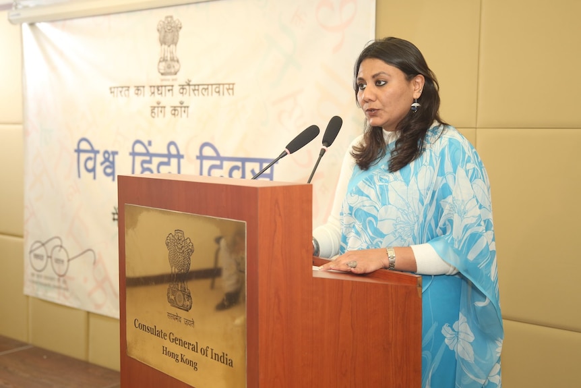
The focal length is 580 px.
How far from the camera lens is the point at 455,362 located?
156 cm

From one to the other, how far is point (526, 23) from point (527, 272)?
3.05 feet

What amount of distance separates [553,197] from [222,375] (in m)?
1.52

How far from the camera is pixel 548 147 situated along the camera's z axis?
212 cm

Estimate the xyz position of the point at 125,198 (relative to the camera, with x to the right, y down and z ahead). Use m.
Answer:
(-0.39, 0.01, 1.35)

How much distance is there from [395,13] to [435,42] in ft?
0.74

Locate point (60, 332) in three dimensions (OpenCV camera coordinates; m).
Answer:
(-1.53, 0.92, 3.84)

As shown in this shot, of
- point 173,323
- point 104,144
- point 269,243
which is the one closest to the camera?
point 269,243

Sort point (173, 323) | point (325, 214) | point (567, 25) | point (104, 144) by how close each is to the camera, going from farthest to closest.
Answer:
point (104, 144)
point (325, 214)
point (567, 25)
point (173, 323)

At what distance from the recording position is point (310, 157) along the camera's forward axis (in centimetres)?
263

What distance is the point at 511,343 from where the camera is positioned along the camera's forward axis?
227 cm

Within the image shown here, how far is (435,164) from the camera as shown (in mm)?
1499

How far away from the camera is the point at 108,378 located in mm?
3463

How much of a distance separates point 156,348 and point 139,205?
324mm

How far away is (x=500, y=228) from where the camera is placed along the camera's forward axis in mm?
2250

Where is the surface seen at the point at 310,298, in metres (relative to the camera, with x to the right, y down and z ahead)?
(0.04, 0.20, 1.11)

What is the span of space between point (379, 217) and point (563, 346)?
1101 mm

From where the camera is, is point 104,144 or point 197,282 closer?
point 197,282

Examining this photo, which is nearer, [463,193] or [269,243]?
[269,243]

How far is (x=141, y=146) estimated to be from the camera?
3268 millimetres

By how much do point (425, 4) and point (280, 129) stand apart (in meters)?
0.84

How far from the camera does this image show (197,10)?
297 centimetres

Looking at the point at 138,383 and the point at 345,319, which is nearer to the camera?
the point at 345,319
